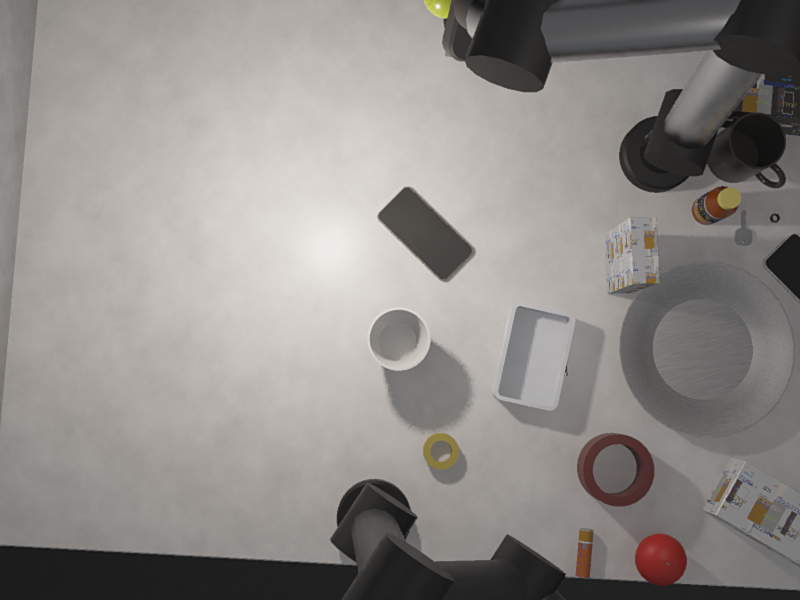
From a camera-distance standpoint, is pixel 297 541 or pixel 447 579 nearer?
pixel 447 579

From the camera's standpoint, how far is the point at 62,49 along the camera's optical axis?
1622mm

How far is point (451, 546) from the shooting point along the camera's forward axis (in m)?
1.577

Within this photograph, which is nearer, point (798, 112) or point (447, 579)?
point (447, 579)

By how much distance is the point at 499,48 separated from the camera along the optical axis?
1.053 m

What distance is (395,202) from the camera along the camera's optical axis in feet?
5.273

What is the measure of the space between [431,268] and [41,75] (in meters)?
0.665

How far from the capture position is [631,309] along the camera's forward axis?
158.7 centimetres

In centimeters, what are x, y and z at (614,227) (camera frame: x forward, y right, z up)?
(162.0, 32.8, 11.1)

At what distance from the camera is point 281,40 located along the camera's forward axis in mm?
1631

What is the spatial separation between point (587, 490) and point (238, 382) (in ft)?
1.782

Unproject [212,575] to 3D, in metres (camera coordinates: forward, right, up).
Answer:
(2.342, -0.415, -0.610)

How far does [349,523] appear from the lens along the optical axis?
55.85 inches

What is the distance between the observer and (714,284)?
160.5 centimetres

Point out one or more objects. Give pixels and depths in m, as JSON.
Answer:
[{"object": "phone", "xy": [425, 233], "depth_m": 1.604}]

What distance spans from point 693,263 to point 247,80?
0.733m

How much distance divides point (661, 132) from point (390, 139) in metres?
0.411
